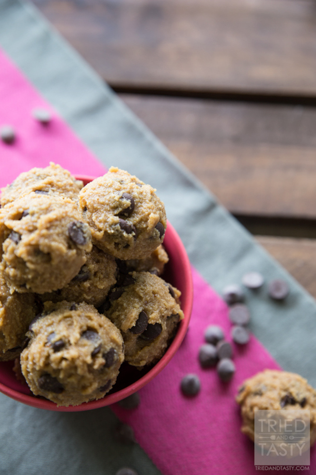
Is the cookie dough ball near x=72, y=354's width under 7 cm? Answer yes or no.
yes
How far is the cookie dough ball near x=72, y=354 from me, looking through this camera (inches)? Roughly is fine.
roughly 8 in
